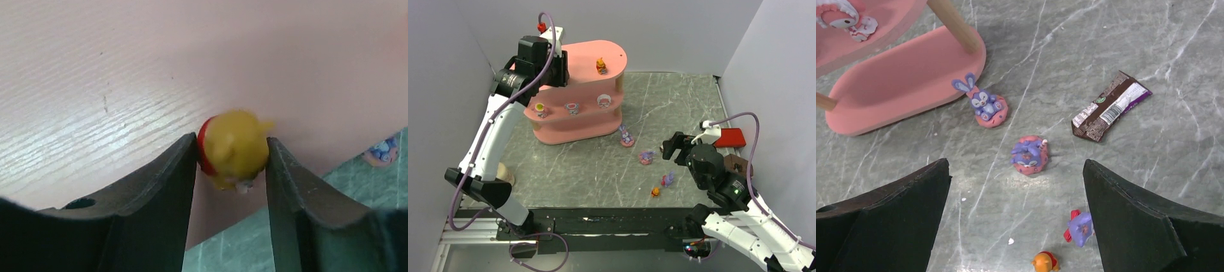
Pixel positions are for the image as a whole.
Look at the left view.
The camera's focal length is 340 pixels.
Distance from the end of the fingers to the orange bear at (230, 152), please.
0.9 in
